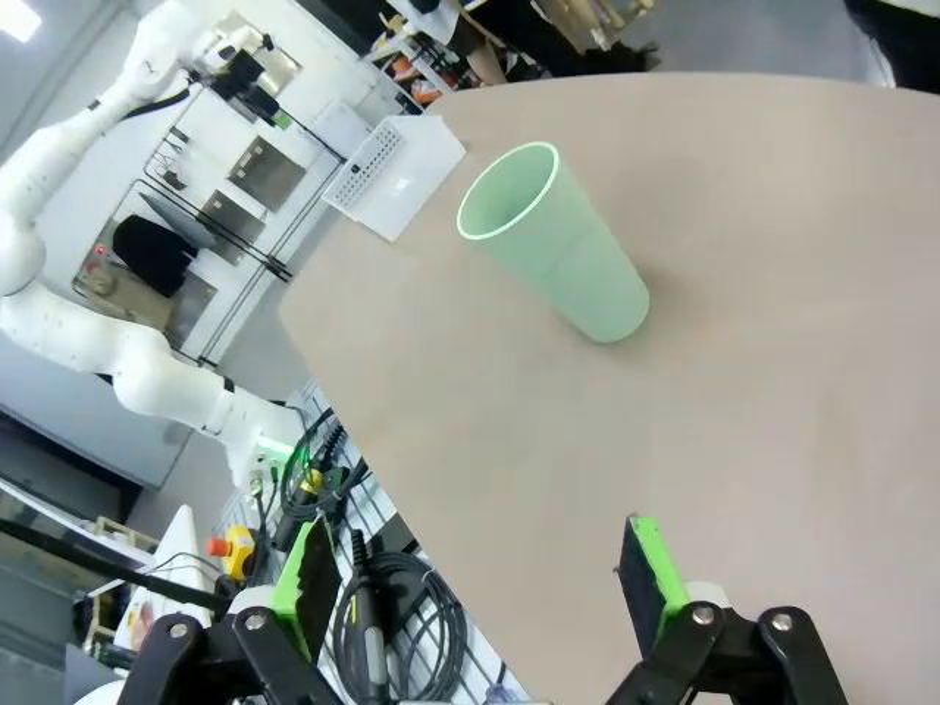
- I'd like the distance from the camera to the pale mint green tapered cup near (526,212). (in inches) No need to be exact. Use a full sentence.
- From where the picture was taken, the pale mint green tapered cup near (526,212) is about 12 inches away.
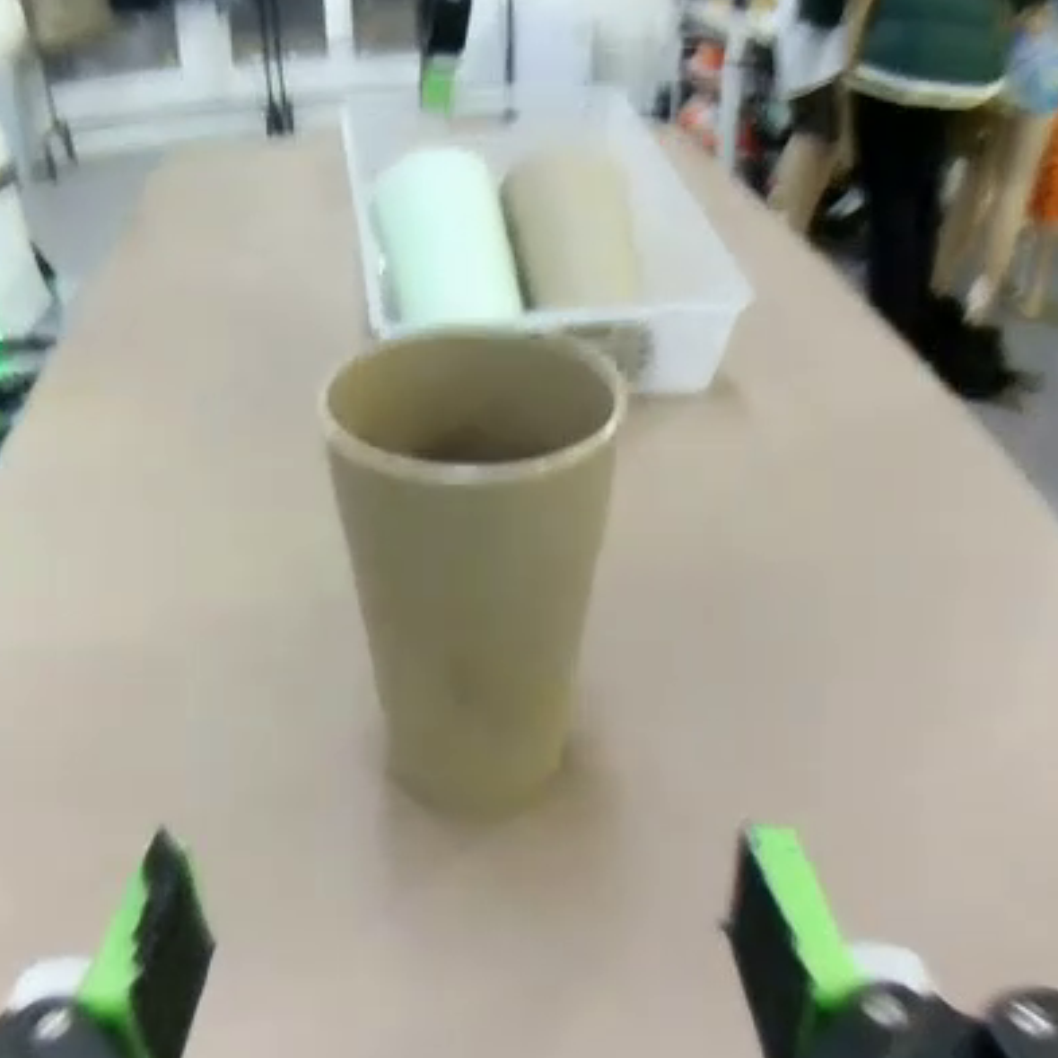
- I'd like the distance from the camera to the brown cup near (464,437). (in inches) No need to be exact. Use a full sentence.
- From where the picture was taken, the brown cup near (464,437) is about 13 inches away.
